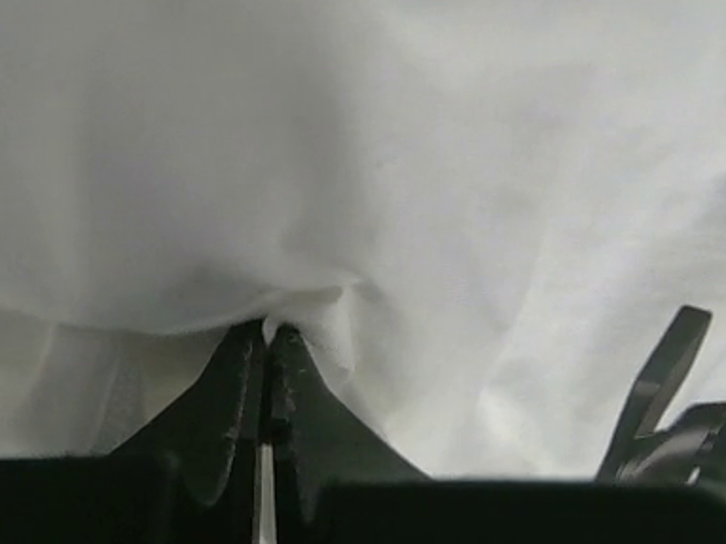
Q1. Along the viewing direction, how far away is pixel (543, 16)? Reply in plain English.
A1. Somewhere near 12.5 cm.

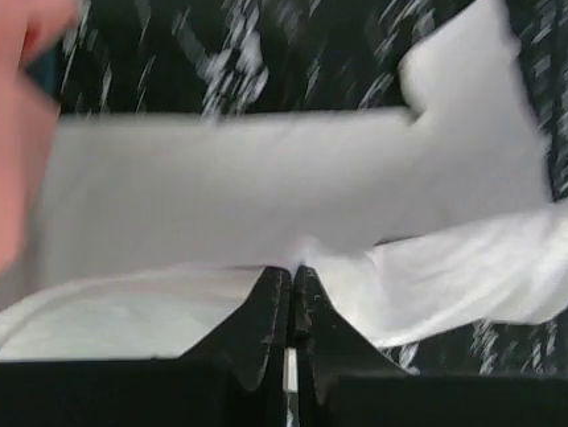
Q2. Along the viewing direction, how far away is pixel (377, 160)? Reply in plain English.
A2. Somewhere near 51.4 cm.

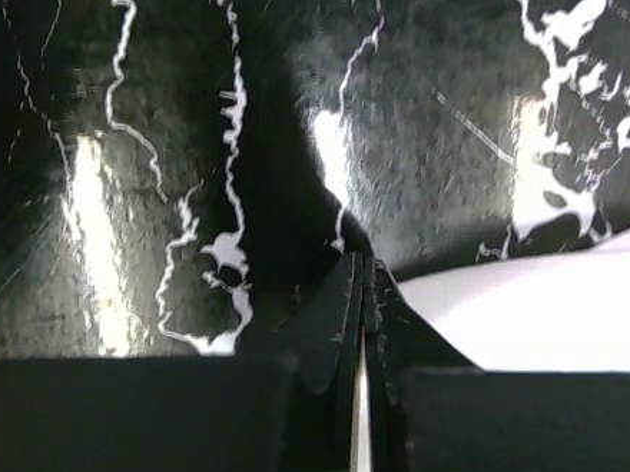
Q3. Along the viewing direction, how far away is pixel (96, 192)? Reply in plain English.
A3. Somewhere near 13.6 cm.

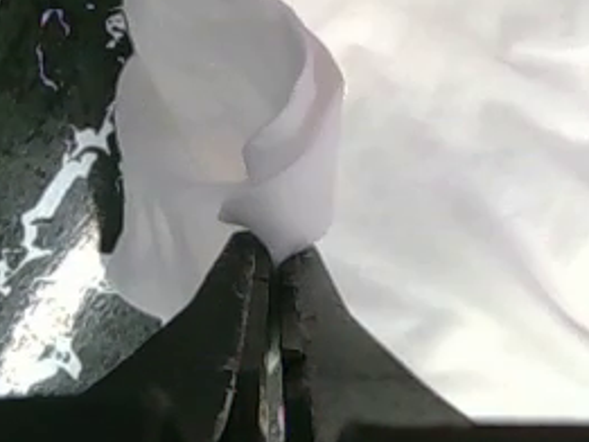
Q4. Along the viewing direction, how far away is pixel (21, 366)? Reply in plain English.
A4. Somewhere near 27.2 cm.

